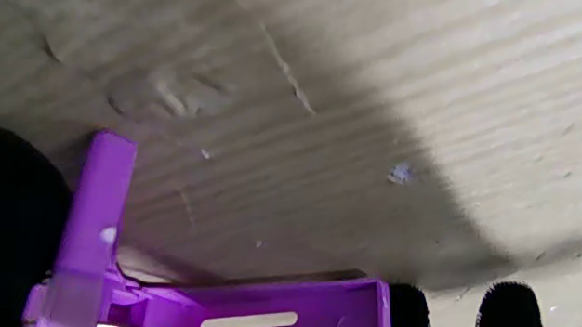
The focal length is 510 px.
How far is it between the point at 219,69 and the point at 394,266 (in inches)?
3.54

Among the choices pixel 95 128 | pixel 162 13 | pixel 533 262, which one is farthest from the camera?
pixel 533 262

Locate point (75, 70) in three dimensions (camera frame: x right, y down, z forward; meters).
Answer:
(-0.033, -0.014, 0.083)

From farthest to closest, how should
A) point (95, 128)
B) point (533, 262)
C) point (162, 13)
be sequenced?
1. point (533, 262)
2. point (95, 128)
3. point (162, 13)

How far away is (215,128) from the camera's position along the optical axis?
0.095m

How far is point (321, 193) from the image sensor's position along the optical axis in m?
0.114

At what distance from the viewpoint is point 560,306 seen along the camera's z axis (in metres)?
0.181

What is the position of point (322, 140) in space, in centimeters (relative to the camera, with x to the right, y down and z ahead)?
(0.6, -0.4, 9.8)

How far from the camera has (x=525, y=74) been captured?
0.274ft

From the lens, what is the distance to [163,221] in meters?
0.124

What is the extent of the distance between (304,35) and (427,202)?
5.8cm

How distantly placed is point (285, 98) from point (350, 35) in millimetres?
16

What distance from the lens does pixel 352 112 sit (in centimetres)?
9.1

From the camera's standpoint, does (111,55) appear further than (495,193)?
No

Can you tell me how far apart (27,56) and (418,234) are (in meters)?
0.095

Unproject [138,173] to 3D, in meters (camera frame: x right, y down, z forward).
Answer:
(-0.031, 0.002, 0.107)

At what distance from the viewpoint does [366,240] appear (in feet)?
0.438

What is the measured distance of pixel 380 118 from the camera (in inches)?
3.64

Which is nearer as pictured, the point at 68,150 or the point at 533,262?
the point at 68,150

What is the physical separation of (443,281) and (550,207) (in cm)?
4.9

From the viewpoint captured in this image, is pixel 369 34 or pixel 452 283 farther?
pixel 452 283

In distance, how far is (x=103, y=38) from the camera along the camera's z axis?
0.078 metres

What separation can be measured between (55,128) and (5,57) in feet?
0.055
